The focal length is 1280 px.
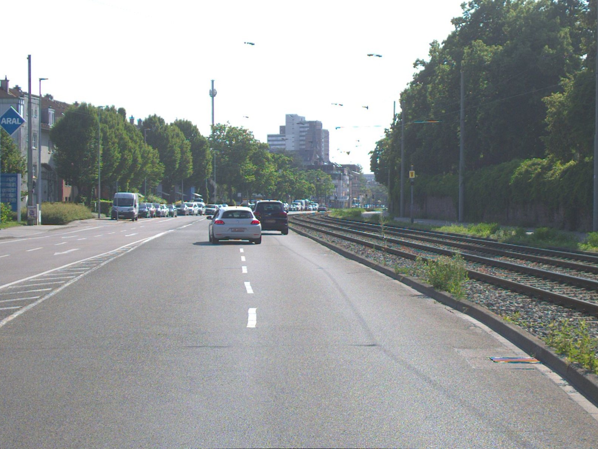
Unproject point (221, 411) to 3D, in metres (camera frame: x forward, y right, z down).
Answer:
(9.32, -0.56, 1.35)

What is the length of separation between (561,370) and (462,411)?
2588 mm

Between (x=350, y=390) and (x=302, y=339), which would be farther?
(x=302, y=339)

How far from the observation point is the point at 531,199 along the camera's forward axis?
68.6 meters

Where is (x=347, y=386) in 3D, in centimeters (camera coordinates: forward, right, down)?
(1064, 40, 133)

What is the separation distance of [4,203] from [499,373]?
230 feet

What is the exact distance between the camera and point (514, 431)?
8.75 m

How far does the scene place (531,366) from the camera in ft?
39.6

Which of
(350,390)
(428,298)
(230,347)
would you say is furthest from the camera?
(428,298)

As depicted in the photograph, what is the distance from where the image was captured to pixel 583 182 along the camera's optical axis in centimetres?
5770

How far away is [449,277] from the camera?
69.9 feet

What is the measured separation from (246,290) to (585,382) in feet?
36.8

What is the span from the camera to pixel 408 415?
9216 mm

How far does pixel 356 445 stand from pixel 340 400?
5.82 ft

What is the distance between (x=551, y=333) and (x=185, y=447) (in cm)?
720

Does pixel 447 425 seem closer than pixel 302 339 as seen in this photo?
Yes

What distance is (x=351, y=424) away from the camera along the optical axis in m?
8.80

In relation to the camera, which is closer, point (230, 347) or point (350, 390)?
point (350, 390)

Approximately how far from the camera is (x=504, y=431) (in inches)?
344

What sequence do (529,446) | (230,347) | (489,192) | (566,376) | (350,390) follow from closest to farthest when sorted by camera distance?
(529,446) → (350,390) → (566,376) → (230,347) → (489,192)

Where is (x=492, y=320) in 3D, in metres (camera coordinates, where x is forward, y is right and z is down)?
(16.58, 2.50, 1.23)

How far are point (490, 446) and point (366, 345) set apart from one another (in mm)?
5655

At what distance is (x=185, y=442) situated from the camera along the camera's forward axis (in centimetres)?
816
